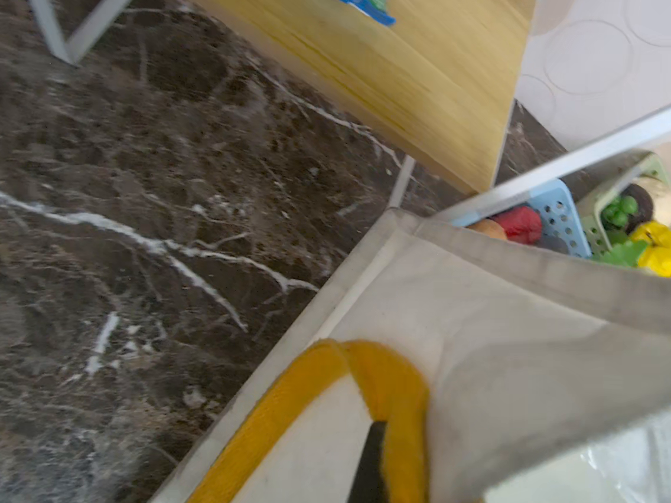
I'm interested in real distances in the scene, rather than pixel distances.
Euclidean the spot at (x=633, y=99)–the spot at (x=178, y=114): 53.9cm
the spot at (x=221, y=249) z-depth: 35.1cm
Euclidean the spot at (x=221, y=249)–the spot at (x=111, y=358): 10.0cm
estimated depth of the spot at (x=654, y=166): 50.7cm
range the spot at (x=654, y=166) to the spot at (x=231, y=281): 59.5cm
